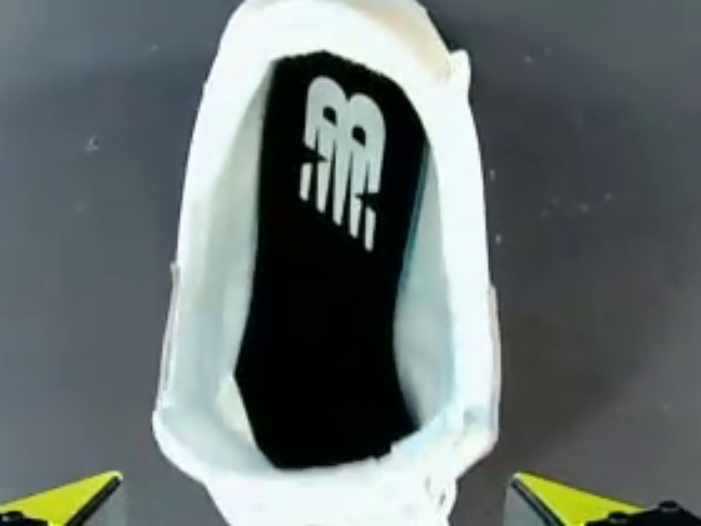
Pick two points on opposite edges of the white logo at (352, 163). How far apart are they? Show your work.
Actual span ≈ 2.3 cm
Edge pixels: (317, 161), (382, 166)
Apparent span = √((382 - 317)² + (166 - 161)²) = 65 px
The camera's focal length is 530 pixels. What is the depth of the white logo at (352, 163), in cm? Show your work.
Depth = focal length × actual span / apparent span = 530 × 2.3 / 65 = 18.8 cm
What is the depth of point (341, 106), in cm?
17.6
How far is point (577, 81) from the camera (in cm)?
20.0
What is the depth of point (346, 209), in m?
0.188
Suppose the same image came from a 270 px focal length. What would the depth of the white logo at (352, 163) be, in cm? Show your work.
Depth = focal length × actual span / apparent span = 270 × 2.3 / 65 = 9.6 cm
